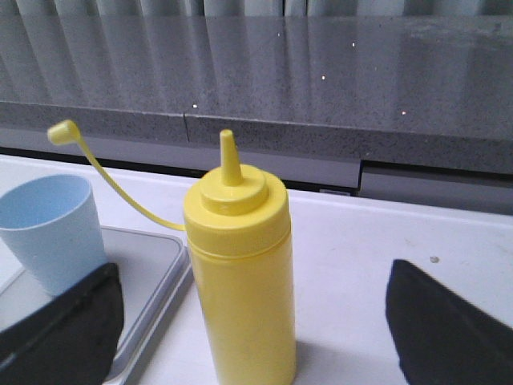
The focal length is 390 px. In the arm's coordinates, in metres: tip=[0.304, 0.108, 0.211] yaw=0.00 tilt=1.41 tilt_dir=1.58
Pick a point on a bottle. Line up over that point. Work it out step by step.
Bottle: pixel (236, 208)
Where the gripper would land: below the picture
Gap right in the picture: about -0.015 m
Gap up in the picture: about 0.088 m
Picture right, in the arm's axes = (cos(yaw), sin(yaw)) = (cos(0.00), sin(0.00)) = (1.000, 0.000)
Picture up, in the arm's axes = (-sin(yaw), cos(yaw)) = (0.000, 1.000)
Move = gap right * picture right + gap up * picture up = -0.015 * (1.000, 0.000) + 0.088 * (0.000, 1.000) = (-0.015, 0.088) m
Goal = tip + move = (0.304, 0.108) + (-0.015, 0.088) = (0.289, 0.196) m
Length of the move = sqrt((-0.015)^2 + 0.088^2) = 0.089 m
Lined up to begin with (within 0.02 m)? 0.089 >= 0.02, so no
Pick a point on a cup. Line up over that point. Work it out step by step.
Cup: pixel (50, 228)
Where the gripper would land: below the picture
Gap right in the picture: about -0.156 m
Gap up in the picture: about 0.147 m
Picture right, in the arm's axes = (cos(yaw), sin(yaw)) = (cos(0.00), sin(0.00)) = (1.000, 0.000)
Picture up, in the arm's axes = (-sin(yaw), cos(yaw)) = (0.000, 1.000)
Move = gap right * picture right + gap up * picture up = -0.156 * (1.000, 0.000) + 0.147 * (0.000, 1.000) = (-0.156, 0.147) m
Goal = tip + move = (0.304, 0.108) + (-0.156, 0.147) = (0.148, 0.255) m
Length of the move = sqrt((-0.156)^2 + 0.147^2) = 0.214 m
Lined up to begin with (within 0.02 m)? 0.214 >= 0.02, so no
